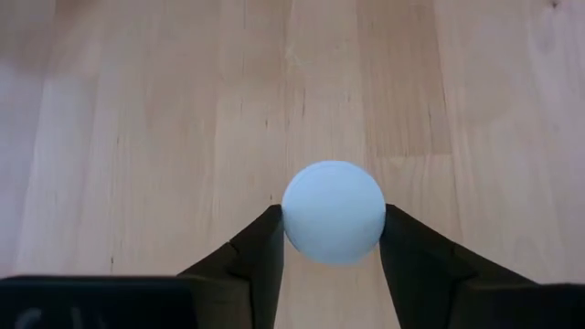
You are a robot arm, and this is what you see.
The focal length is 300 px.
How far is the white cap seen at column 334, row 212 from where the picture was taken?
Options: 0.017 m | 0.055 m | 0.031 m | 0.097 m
0.097 m
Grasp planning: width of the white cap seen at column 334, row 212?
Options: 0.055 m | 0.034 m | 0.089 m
0.034 m
